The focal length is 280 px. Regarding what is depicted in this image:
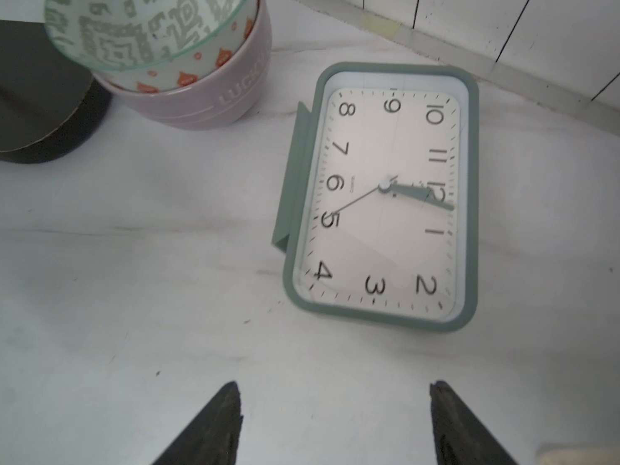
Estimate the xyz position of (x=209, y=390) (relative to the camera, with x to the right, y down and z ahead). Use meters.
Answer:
(-0.061, 0.091, 0.178)

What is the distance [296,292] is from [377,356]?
65mm

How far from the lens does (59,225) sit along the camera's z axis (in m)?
0.231

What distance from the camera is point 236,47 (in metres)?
0.162

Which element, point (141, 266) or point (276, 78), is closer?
point (141, 266)

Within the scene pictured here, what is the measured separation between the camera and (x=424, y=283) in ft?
0.471

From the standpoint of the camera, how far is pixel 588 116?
19.6 centimetres

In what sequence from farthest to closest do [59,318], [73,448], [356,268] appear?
[59,318], [73,448], [356,268]

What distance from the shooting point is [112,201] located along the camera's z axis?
0.230 metres

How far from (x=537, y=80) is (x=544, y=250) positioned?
13.7cm

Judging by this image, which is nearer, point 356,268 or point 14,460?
point 356,268

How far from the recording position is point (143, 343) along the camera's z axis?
19.3 cm

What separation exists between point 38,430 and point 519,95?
398 mm

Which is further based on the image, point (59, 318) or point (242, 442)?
point (59, 318)

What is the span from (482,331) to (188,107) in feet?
0.714

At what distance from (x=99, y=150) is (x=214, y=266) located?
14.1 centimetres

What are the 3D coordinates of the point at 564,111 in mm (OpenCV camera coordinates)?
(198, -88, 201)

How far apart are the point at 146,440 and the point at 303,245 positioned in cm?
14.4

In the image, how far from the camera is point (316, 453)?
0.516 feet

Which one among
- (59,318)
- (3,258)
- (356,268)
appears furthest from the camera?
(3,258)

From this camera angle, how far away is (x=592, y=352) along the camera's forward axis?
146mm

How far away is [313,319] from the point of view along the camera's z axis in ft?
0.588

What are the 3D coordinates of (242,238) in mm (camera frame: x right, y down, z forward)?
(-47, 4, 204)
